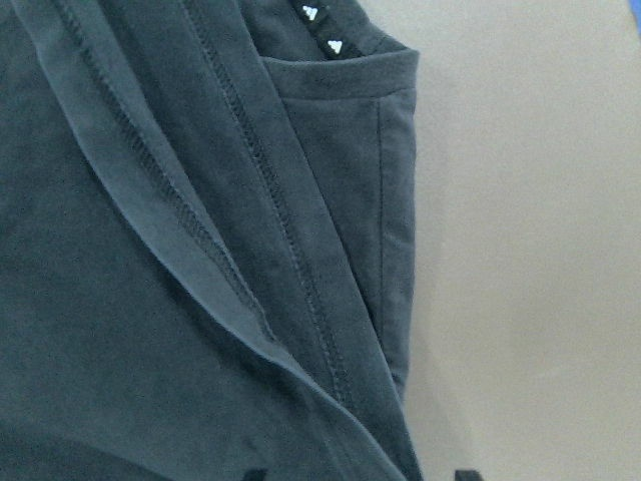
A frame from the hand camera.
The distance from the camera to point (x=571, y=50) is 20.9 cm.
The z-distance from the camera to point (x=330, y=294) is 17.9 cm.
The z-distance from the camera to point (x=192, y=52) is 18.4 cm.
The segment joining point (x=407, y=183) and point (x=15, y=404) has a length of 16.5 cm.
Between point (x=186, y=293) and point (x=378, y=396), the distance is 8.0 cm.
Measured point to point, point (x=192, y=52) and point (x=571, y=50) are 16.6 cm apart.
